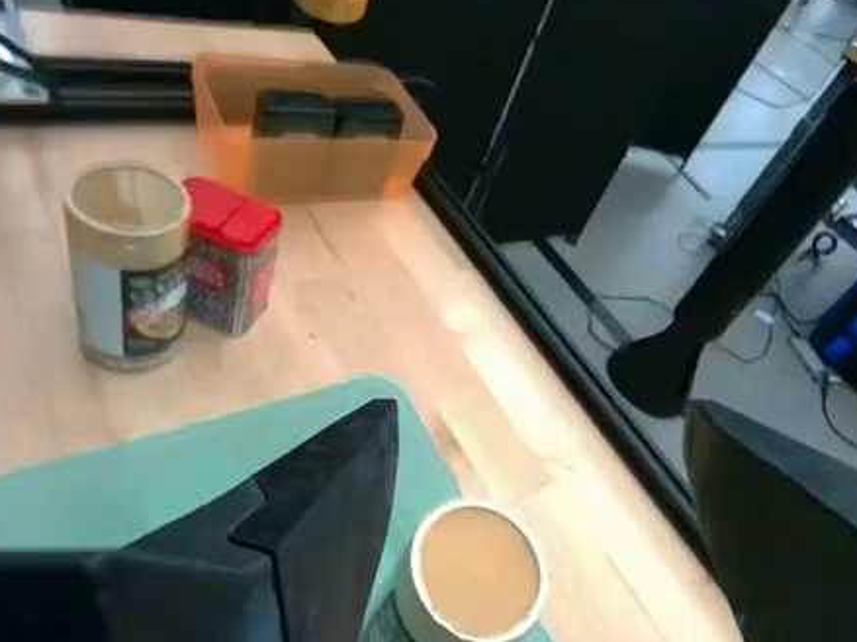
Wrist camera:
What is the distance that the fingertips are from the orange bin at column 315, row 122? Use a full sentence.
The orange bin at column 315, row 122 sits 0.443 m from the gripper's fingertips.
